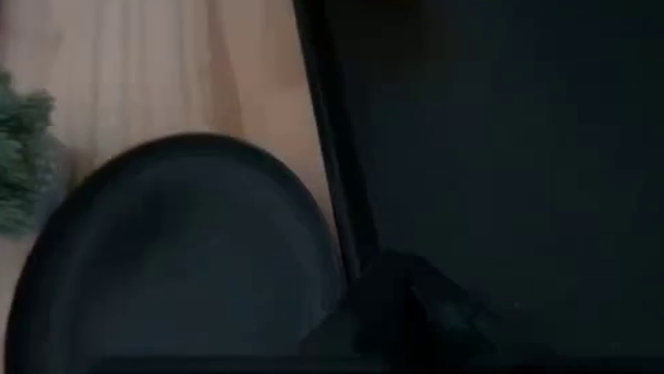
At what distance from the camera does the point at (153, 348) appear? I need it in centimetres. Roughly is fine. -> roughly 31cm
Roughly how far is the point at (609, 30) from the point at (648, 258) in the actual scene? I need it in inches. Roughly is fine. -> roughly 6in
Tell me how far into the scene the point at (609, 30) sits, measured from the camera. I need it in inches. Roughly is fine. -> roughly 11in
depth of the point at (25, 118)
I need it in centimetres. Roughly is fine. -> roughly 32cm
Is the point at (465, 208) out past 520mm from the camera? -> nope
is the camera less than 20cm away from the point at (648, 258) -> nope
